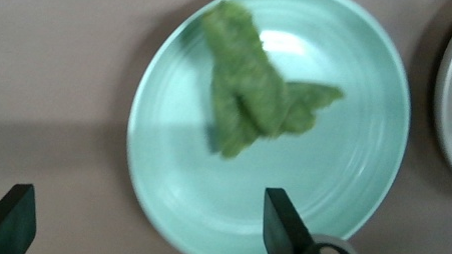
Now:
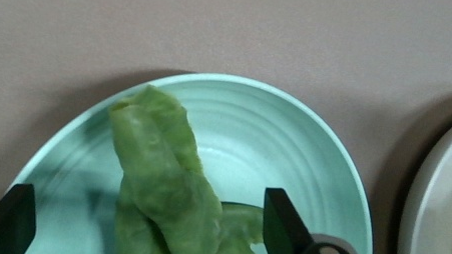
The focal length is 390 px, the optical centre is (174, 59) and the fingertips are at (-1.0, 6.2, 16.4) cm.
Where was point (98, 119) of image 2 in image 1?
[191, 27]
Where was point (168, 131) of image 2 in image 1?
[242, 30]
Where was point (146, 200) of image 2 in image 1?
[232, 79]
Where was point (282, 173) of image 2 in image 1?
[331, 55]
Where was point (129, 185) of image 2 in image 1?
[219, 70]
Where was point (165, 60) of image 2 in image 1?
out of view
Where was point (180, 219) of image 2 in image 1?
[257, 91]
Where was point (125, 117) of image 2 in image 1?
[212, 21]
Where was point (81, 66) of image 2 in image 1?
out of view
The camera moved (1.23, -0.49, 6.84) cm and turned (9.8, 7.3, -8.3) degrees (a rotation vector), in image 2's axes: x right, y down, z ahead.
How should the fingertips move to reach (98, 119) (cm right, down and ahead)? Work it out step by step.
In image 1: (191, 27)
Lens distortion: small
Corrected for the turn = (191, 27) rotated by (-9.8, -7.3, 8.3) degrees = (141, 93)
Disparity in x = 141 - 98 = 43 px
Pixels from centre = 141 - 174 = -33 px
Depth = (focal length * move right - pixels from centre * move ahead) / disparity = (390 * 1.23 - (-33) * 6.84) / 43 = (479.7 - (-225.72)) / 43 = 705.42 / 43 = 16.4 cm
Right of the camera = (x - centre x) * depth / focal length = (98 - 174) * 16.4 / 390 = -3.2 cm
Down from the camera = (y - centre y) * depth / focal length = (119 - 59) * 16.4 / 390 = 2.5 cm
From the fingertips = (right, down, depth) - fingertips = (-3.2, 2.5, 16.4) - (-1.0, 6.2, 16.4) = (-2.2, -3.7, 0.0) cm
Between the fingers? no
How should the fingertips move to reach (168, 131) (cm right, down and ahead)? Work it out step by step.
In image 1: (242, 30)
Lens distortion: small
Corrected for the turn = (242, 30) rotated by (-9.8, -7.3, 8.3) degrees = (190, 103)
Disparity in y = 103 - 131 = -28 px
Pixels from centre = 103 - 59 = 44 px
Depth = (focal length * move down - pixels from centre * move ahead) / disparity = (390 * (-0.49) - 44 * 6.84) / (-28) = (-191.1 - 300.96) / (-28) = -492.06 / (-28) = 17.6 cm
Right of the camera = (x - centre x) * depth / focal length = (168 - 174) * 17.6 / 390 = -0.3 cm
Down from the camera = (y - centre y) * depth / focal length = (131 - 59) * 17.6 / 390 = 3.2 cm
From the fingertips = (right, down, depth) - fingertips = (-0.3, 3.2, 17.6) - (-1.0, 6.2, 16.4) = (0.7, -3.0, 1.2) cm
Between the fingers? no
